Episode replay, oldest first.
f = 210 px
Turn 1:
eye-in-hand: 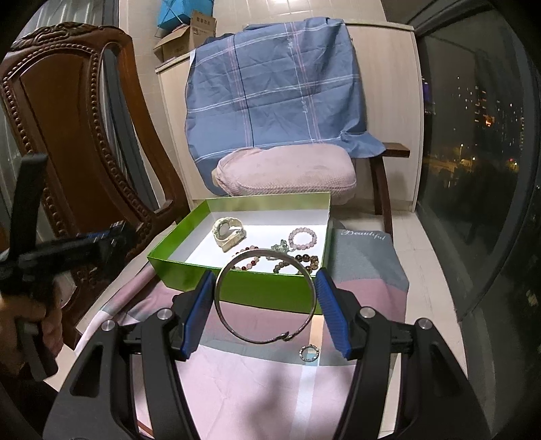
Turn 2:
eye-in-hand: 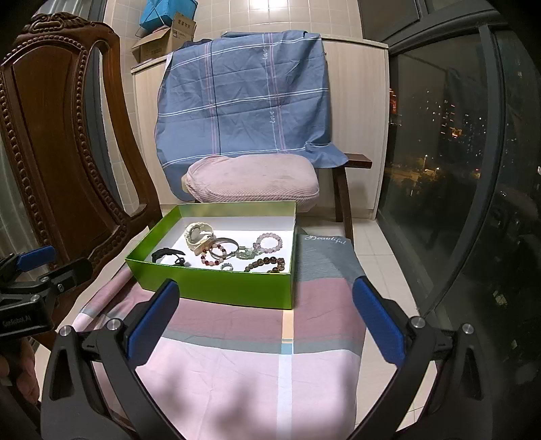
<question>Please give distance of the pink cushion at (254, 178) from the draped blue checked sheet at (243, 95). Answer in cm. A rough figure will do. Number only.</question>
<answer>68</answer>
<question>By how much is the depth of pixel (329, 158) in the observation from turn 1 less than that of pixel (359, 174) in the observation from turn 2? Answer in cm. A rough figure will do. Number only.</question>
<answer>58</answer>
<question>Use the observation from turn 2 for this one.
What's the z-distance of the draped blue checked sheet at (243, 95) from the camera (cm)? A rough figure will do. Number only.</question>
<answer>93</answer>
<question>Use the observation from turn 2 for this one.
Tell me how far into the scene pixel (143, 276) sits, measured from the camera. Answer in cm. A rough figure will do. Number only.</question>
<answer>29</answer>
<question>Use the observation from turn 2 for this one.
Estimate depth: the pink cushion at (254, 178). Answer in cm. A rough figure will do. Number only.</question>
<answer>53</answer>
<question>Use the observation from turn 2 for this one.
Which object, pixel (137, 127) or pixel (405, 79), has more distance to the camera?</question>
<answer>pixel (137, 127)</answer>
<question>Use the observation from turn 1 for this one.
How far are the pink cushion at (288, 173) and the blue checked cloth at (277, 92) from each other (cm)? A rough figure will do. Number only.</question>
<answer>68</answer>
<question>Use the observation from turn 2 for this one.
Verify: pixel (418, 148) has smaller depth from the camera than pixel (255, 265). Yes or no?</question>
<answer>no</answer>
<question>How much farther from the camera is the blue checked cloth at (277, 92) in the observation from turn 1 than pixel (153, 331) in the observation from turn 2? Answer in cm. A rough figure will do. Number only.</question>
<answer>82</answer>
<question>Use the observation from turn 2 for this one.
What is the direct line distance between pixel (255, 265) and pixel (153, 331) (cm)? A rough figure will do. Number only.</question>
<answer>28</answer>
